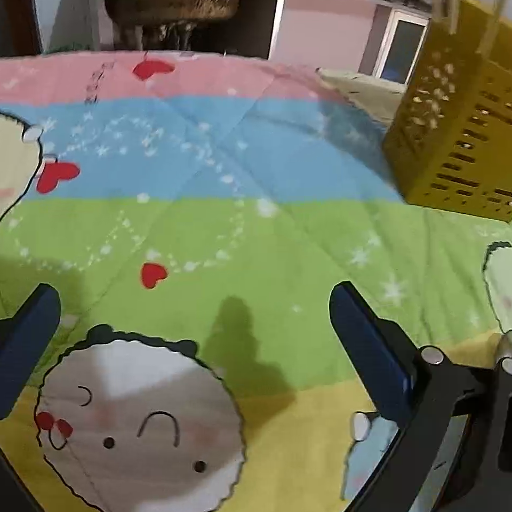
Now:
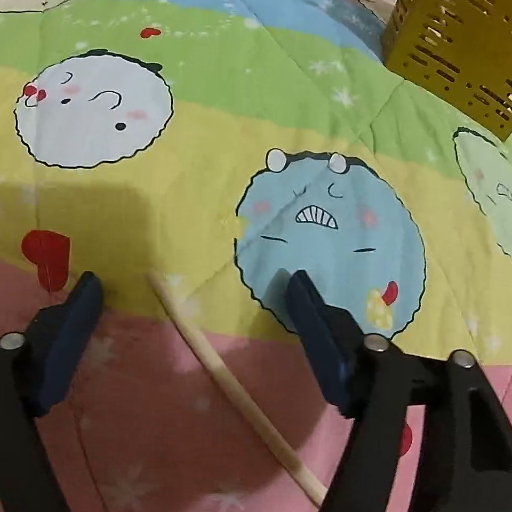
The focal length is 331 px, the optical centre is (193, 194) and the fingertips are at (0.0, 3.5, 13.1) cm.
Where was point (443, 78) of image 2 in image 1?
[462, 195]
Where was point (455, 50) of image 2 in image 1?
[476, 168]
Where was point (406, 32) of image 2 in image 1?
[431, 164]
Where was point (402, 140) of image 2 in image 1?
[450, 316]
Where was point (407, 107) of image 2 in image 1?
[443, 264]
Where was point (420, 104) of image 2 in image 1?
[451, 248]
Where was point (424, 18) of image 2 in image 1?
[451, 147]
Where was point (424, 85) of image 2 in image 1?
[443, 206]
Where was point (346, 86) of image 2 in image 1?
[391, 271]
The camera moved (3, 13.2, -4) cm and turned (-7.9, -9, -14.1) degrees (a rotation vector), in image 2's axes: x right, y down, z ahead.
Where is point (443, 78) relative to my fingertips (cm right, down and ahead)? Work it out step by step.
Same point in image 1: (462, 195)
Lens distortion: too large to triangulate
Depth ~ 20.9 cm
Right of the camera ~ 21.4 cm
Down from the camera ~ -9.9 cm
From the fingertips = (right, down, depth) - fingertips = (21.4, -9.9, 20.9) - (0.0, 3.5, 13.1) = (21.4, -13.4, 7.8) cm
Between the fingers? no
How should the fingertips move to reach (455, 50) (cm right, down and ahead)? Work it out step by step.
Same point in image 1: (476, 168)
Lens distortion: too large to triangulate
Depth ~ 18.6 cm
Right of the camera ~ 21.4 cm
Down from the camera ~ -11.8 cm
From the fingertips = (right, down, depth) - fingertips = (21.4, -11.8, 18.6) - (0.0, 3.5, 13.1) = (21.4, -15.3, 5.5) cm
Between the fingers? no
